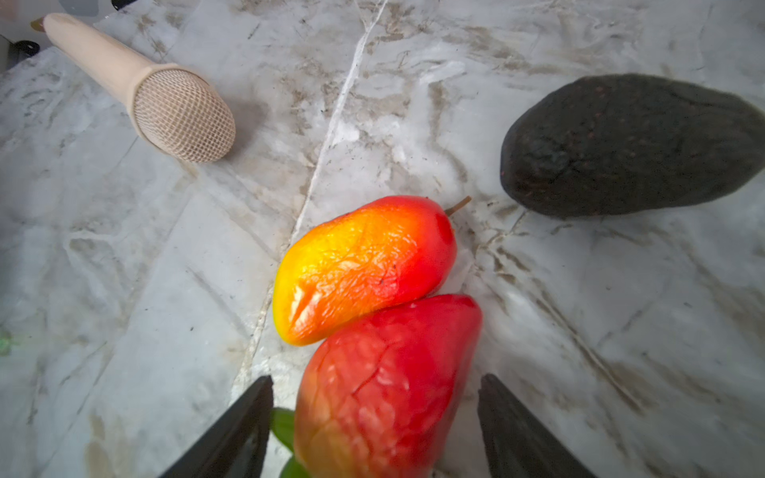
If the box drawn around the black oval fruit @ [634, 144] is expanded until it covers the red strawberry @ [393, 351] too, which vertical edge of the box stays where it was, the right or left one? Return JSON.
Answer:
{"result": "right"}
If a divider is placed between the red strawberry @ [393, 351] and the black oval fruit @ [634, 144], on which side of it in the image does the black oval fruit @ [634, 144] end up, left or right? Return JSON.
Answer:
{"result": "right"}
